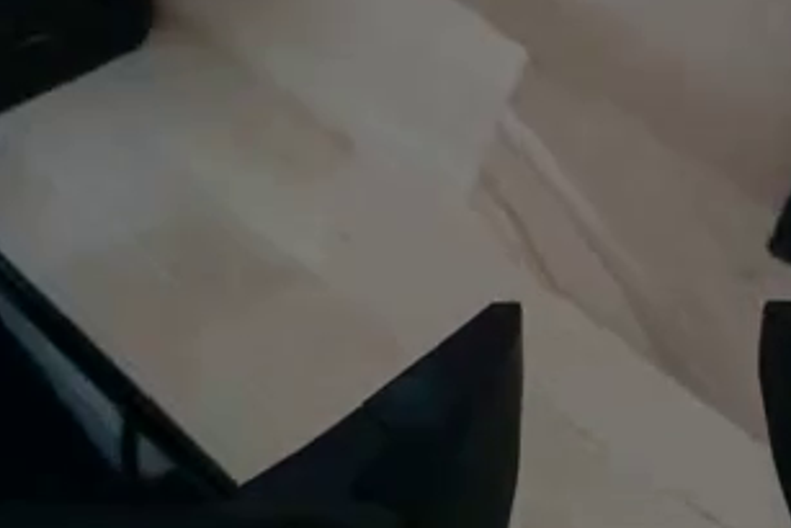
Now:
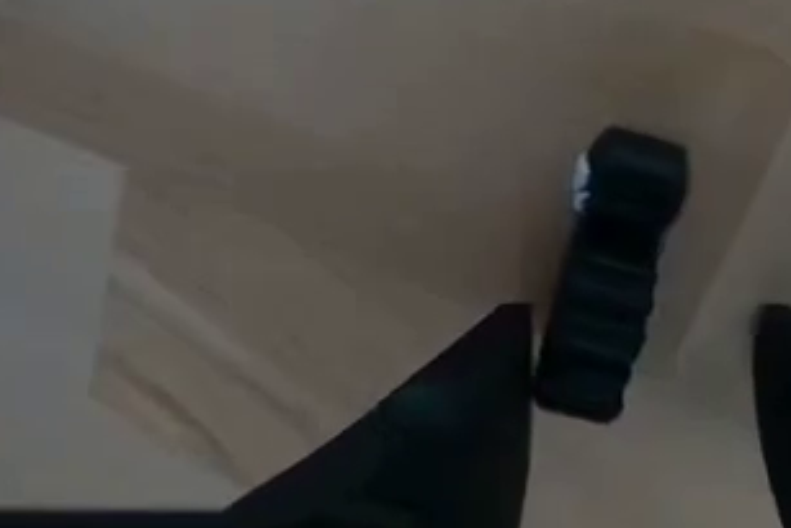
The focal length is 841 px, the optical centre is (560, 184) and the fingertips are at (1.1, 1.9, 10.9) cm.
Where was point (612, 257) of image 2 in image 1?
out of view
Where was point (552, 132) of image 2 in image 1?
out of view
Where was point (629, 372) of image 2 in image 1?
out of view
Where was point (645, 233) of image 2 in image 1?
out of view
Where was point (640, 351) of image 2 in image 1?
out of view
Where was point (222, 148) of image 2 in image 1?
[593, 45]
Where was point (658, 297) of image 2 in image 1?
out of view
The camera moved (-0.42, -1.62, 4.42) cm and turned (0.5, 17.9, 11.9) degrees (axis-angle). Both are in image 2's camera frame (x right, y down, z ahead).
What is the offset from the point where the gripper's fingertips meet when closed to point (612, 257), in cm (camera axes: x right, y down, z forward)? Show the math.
Same point in image 1: out of view, so can't triangulate
Estimated depth ≈ 9.4 cm
Right of the camera = (x - centre x) × depth / focal length = (612 - 560) × 9.4 / 841 = 0.6 cm
Down from the camera = (y - centre y) × depth / focal length = (257 - 184) × 9.4 / 841 = 0.8 cm
Offset = (right, down, depth) - fingertips = (0.6, 0.8, 9.4) - (1.1, 1.9, 10.9) = (-0.5, -1.1, -1.5) cm
Is that point where the fingertips would close? maybe
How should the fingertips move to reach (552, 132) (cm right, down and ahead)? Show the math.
Same point in image 1: out of view, so can't triangulate
Estimated depth ≈ 9.8 cm
Right of the camera = (x - centre x) × depth / focal length = (552 - 560) × 9.8 / 841 = -0.1 cm
Down from the camera = (y - centre y) × depth / focal length = (132 - 184) × 9.8 / 841 = -0.6 cm
Offset = (right, down, depth) - fingertips = (-0.1, -0.6, 9.8) - (1.1, 1.9, 10.9) = (-1.2, -2.5, -1.1) cm
Is that point where the fingertips would close? no
